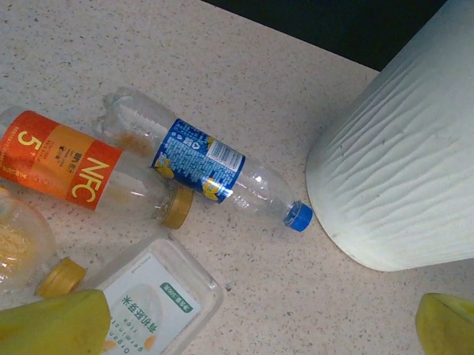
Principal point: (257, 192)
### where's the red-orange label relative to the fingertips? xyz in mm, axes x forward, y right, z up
(141, -156, 60)

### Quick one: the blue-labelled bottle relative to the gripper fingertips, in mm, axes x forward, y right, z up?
(191, -111, 96)

